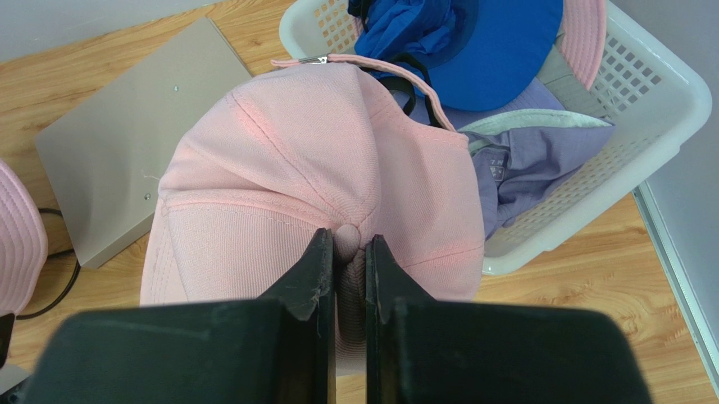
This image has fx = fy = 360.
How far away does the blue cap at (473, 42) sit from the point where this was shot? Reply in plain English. The depth at the blue cap at (473, 42) is 390 mm.
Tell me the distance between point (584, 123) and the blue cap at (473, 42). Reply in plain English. Straight-line distance, point (584, 123) to the blue cap at (473, 42): 142 mm.
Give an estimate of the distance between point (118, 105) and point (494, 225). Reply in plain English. distance from point (118, 105) to point (494, 225) is roughly 522 mm
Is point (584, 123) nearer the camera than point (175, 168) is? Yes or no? no
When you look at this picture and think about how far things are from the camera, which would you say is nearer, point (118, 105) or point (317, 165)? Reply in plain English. Measured from the camera, the closer of point (118, 105) and point (317, 165) is point (317, 165).
